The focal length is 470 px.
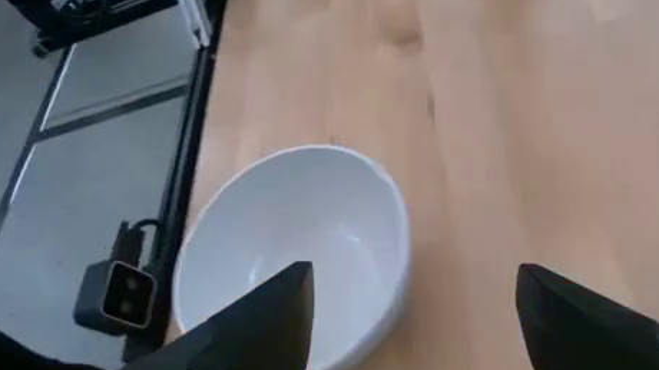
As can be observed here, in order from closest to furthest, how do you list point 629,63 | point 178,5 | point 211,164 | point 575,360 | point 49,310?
point 575,360, point 629,63, point 211,164, point 178,5, point 49,310

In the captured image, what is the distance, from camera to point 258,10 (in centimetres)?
58.1

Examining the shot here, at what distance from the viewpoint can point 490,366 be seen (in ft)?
0.858

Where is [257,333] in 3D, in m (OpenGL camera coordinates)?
(-0.011, -0.022, -0.069)

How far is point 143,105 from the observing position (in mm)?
1983

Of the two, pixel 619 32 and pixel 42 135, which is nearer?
pixel 619 32

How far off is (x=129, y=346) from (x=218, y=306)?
0.394 ft

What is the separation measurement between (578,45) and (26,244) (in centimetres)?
197.6

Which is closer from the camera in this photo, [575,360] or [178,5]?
[575,360]

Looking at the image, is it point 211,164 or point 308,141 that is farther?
point 211,164

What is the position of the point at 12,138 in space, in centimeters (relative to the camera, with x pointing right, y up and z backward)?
(-144.4, 20.8, -228.3)

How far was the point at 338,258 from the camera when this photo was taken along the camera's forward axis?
322 millimetres

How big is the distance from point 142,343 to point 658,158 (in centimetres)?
39.4

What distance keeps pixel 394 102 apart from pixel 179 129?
228 millimetres

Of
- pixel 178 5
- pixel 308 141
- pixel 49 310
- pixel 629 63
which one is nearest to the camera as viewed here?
pixel 629 63

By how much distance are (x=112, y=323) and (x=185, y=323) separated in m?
0.108

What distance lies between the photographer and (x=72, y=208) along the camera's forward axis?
1.811m

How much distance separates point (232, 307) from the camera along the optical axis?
80 mm

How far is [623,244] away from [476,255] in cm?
9.1

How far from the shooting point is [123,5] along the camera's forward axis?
2.158 ft

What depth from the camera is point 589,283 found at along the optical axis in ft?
0.860

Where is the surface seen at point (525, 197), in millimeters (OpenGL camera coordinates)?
(137, -8, -310)

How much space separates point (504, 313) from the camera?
274mm
